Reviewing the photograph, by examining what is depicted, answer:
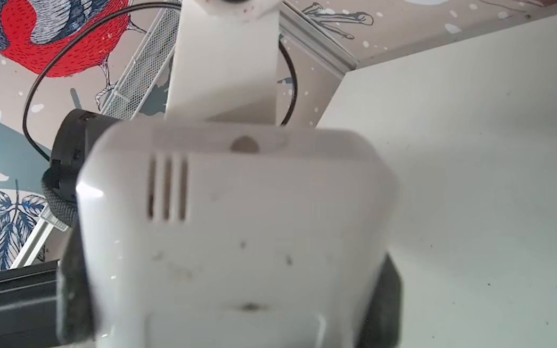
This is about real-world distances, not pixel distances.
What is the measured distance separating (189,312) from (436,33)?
0.607m

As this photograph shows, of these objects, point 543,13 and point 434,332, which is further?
point 543,13

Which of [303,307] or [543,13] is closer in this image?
[303,307]

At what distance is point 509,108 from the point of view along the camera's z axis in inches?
14.68

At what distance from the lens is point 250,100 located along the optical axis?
0.134m

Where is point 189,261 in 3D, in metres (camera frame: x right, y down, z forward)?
(-0.015, 0.014, 0.059)

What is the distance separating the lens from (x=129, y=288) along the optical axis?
2.32 inches

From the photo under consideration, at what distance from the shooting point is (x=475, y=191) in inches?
14.06

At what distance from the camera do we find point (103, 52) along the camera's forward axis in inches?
25.93

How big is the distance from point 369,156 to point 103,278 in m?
0.049

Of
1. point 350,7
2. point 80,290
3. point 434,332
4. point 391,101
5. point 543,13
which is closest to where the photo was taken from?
point 80,290

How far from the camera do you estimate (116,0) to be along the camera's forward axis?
65.4cm

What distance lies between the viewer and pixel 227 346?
6.7 cm

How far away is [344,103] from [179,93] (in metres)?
0.581

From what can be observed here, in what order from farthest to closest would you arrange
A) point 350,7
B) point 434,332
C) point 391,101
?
1. point 350,7
2. point 391,101
3. point 434,332

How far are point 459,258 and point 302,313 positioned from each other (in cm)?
30.9

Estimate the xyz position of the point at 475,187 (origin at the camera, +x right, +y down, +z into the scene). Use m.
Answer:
(0.174, 0.010, 0.359)

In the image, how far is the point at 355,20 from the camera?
2.154 feet

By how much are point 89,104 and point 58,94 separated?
0.061 metres

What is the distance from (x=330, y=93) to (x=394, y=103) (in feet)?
0.923

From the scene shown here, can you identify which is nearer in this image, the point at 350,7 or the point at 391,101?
the point at 391,101

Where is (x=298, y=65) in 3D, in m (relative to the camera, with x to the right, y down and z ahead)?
(0.038, -0.219, 0.782)

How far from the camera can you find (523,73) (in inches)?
14.97
